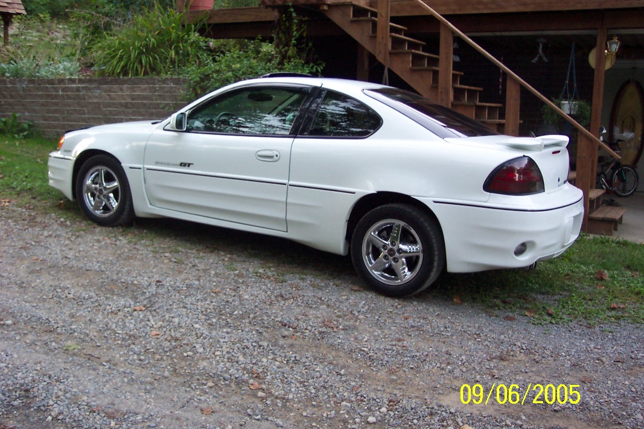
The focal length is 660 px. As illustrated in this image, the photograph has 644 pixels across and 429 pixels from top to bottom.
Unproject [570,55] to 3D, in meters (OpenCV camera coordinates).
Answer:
(4.72, -3.02, 12.50)

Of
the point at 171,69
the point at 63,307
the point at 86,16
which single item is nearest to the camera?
the point at 63,307

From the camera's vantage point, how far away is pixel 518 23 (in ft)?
32.6

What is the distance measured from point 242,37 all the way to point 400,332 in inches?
381

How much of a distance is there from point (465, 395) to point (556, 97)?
33.9 ft

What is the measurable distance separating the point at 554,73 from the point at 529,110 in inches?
32.6

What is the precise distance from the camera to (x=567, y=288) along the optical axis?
543 cm

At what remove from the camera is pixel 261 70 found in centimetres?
987

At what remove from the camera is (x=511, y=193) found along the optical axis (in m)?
4.53

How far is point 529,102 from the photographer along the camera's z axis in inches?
504

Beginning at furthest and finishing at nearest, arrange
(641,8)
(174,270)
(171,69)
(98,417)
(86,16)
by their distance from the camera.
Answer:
(86,16), (171,69), (641,8), (174,270), (98,417)

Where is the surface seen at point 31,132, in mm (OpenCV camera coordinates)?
(-5345, -1511, 12103)

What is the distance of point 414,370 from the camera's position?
12.5 ft

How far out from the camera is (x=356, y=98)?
5.27m

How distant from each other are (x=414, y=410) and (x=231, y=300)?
186cm

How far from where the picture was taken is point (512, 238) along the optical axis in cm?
449

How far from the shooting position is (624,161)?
487 inches

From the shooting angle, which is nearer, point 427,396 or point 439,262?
point 427,396

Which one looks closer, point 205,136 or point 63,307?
point 63,307

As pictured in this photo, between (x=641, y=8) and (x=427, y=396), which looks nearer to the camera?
(x=427, y=396)

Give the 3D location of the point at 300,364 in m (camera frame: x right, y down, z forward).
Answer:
(-0.13, 0.88, 3.83)

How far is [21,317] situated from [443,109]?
364cm

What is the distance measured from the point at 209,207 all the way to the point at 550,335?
303cm
